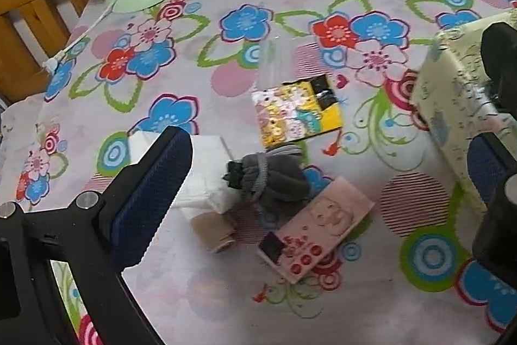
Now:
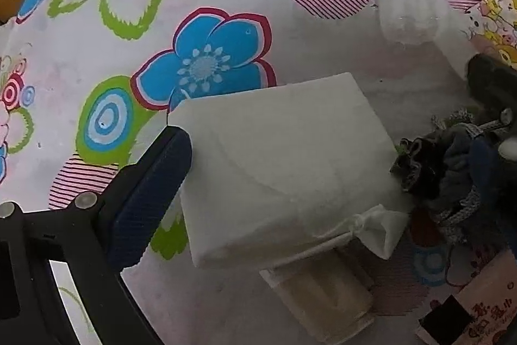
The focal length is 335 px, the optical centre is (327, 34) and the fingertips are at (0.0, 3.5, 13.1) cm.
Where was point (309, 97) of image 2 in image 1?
[200, 142]
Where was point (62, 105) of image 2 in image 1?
[85, 149]
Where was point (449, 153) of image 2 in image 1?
[245, 166]
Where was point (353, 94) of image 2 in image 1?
[216, 141]
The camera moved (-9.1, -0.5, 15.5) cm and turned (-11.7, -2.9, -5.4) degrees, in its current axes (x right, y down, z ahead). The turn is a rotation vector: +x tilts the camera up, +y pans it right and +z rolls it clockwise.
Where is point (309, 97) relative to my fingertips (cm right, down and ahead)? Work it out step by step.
Same point in image 1: (200, 142)
Lens distortion: too large to triangulate
Depth ~ 13.8 cm
Right of the camera = (x - centre x) * depth / focal length = (309 - 327) * 13.8 / 335 = -0.7 cm
Down from the camera = (y - centre y) * depth / focal length = (97 - 34) * 13.8 / 335 = 2.6 cm
From the fingertips = (right, down, depth) - fingertips = (-0.7, 2.6, 13.8) - (0.0, 3.5, 13.1) = (-0.7, -0.9, 0.7) cm
Between the fingers? maybe
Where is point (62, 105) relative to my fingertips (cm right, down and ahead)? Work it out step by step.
Same point in image 1: (85, 149)
Lens distortion: too large to triangulate
Depth ~ 16.1 cm
Right of the camera ~ -16.9 cm
Down from the camera ~ 4.5 cm
From the fingertips = (right, down, depth) - fingertips = (-16.9, 4.5, 16.1) - (0.0, 3.5, 13.1) = (-16.9, 1.0, 3.0) cm
Between the fingers? no
